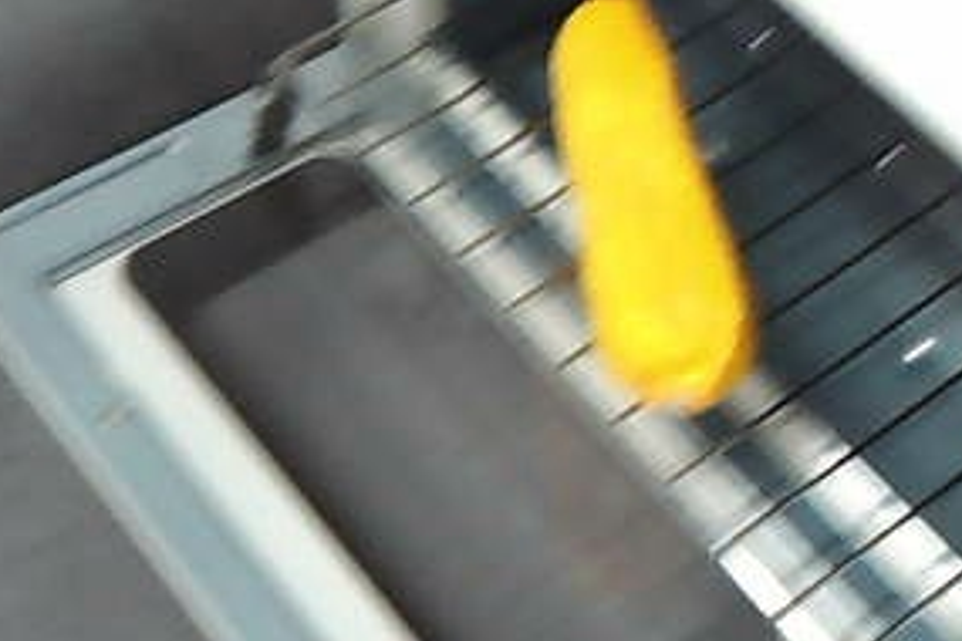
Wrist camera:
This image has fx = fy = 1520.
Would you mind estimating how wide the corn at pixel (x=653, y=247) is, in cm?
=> Maybe 3.8 cm.
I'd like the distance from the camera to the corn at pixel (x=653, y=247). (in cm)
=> 38.8 cm from the camera.
